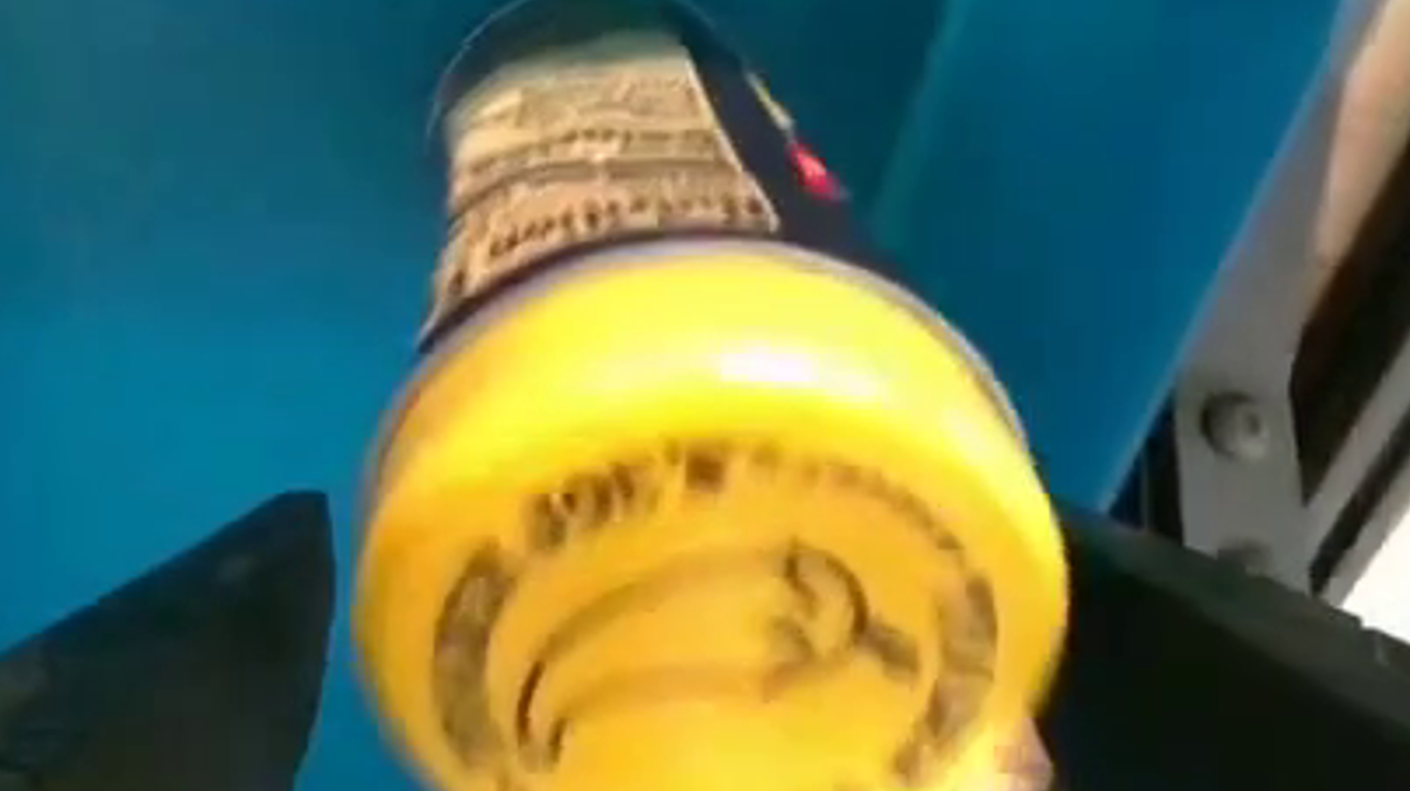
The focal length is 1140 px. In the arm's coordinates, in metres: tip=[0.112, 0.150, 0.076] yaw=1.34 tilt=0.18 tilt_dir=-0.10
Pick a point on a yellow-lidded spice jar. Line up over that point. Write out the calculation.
Yellow-lidded spice jar: at (705, 600)
Going straight down, the gripper lands at: (676, 538)
Gap right in the picture ≈ -0.002 m
Gap up in the picture ≈ 0.021 m, after correcting for the viewing angle (in raw pixels, the point is below the landing spot)
Picture right, in the arm's axes = (cos(yaw), sin(yaw)) = (cos(1.34), sin(1.34)) = (0.229, 0.973)
Picture up, in the arm's axes = (-sin(yaw), cos(yaw)) = (-0.973, 0.229)
Move = gap right × picture right + gap up × picture up = -0.002 × (0.229, 0.973) + 0.021 × (-0.973, 0.229) = (-0.021, 0.003) m
Goal = tip + move = (0.112, 0.150) + (-0.021, 0.003) = (0.091, 0.153) m
Length of the move = √((-0.021)² + 0.003²) = 0.021 m
Lined up before the move (within 0.02 m)? 0.021 ≥ 0.02, so no
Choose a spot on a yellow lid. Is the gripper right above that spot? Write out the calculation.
Yellow lid: at (481, 656)
Going straight down, the gripper lands at: (676, 538)
Gap right in the picture ≈ -0.016 m
Gap up in the picture ≈ 0.018 m, after correcting for the viewing angle (in raw pixels, the point is below the landing spot)
Picture right, in the arm's axes = (cos(yaw), sin(yaw)) = (cos(1.34), sin(1.34)) = (0.229, 0.973)
Picture up, in the arm's axes = (-sin(yaw), cos(yaw)) = (-0.973, 0.229)
Move = gap right × picture right + gap up × picture up = -0.016 × (0.229, 0.973) + 0.018 × (-0.973, 0.229) = (-0.021, -0.011) m
Goal = tip + move = (0.112, 0.150) + (-0.021, -0.011) = (0.091, 0.139) m
Length of the move = √((-0.021)² + (-0.011)²) = 0.024 m
Lined up (within 0.02 m)? 0.024 ≥ 0.02, so no
